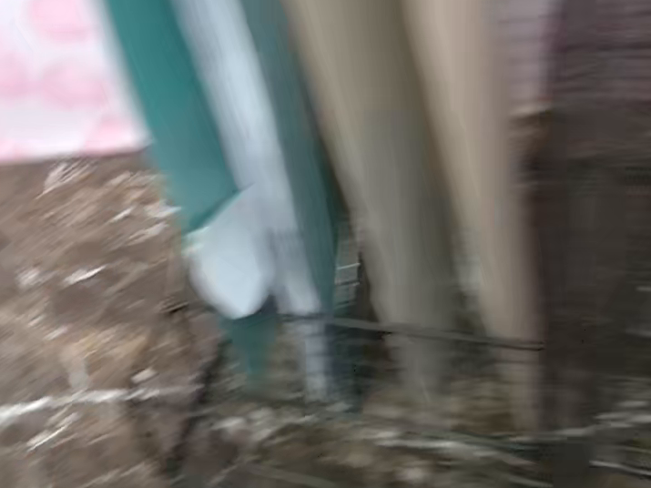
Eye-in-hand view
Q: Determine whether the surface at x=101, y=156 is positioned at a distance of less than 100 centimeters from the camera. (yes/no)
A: Yes.
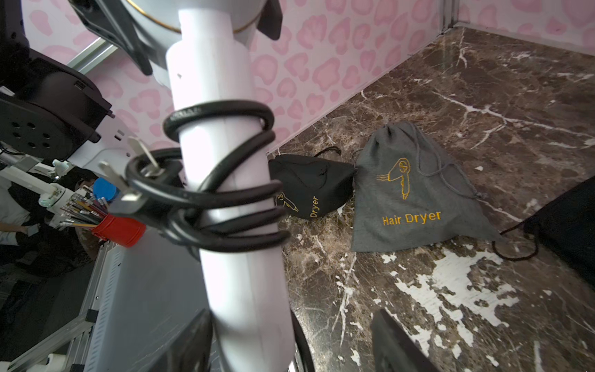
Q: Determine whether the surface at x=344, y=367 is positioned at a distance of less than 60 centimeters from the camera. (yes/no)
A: Yes.
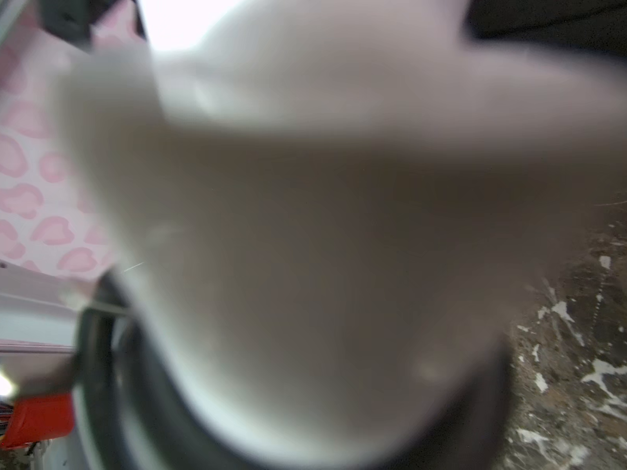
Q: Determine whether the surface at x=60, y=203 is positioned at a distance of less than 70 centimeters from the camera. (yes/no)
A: Yes.
